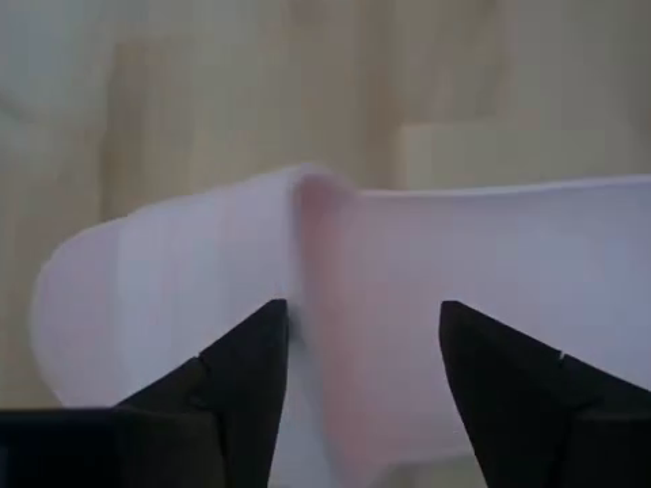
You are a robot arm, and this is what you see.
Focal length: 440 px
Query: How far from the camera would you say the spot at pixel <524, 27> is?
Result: About 19.4 centimetres from the camera.
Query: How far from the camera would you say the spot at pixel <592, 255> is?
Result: About 16.6 centimetres from the camera.
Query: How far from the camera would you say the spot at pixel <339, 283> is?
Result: About 16.9 centimetres from the camera.
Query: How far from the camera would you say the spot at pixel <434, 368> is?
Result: About 16.5 centimetres from the camera.
